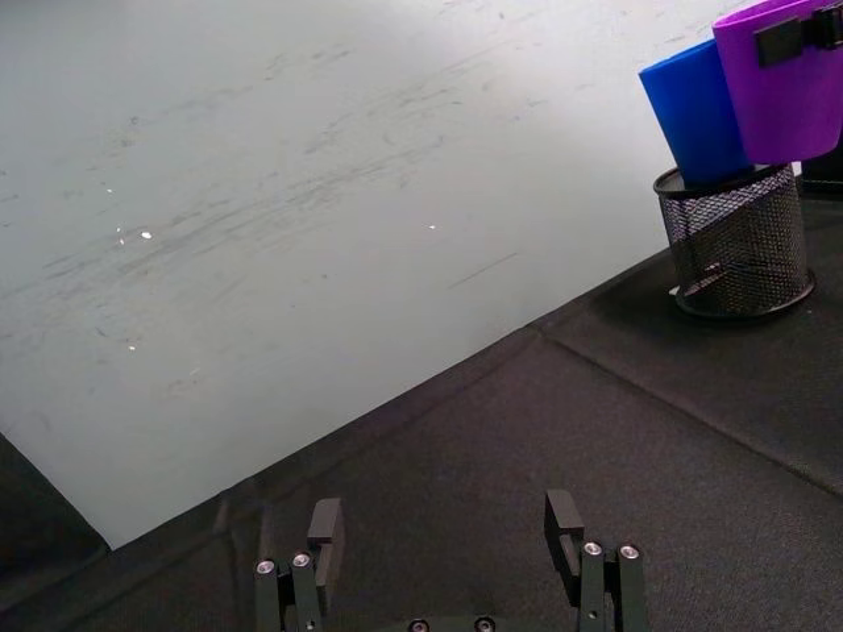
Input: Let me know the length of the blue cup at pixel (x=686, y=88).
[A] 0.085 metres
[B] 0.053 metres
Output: [A]
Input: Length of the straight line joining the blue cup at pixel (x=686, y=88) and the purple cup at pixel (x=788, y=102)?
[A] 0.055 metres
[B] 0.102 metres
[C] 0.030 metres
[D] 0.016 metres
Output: [A]
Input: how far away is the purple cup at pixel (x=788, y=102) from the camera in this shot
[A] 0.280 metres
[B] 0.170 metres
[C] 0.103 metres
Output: [A]
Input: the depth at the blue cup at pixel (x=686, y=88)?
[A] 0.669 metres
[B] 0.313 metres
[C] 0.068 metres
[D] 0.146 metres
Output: [B]
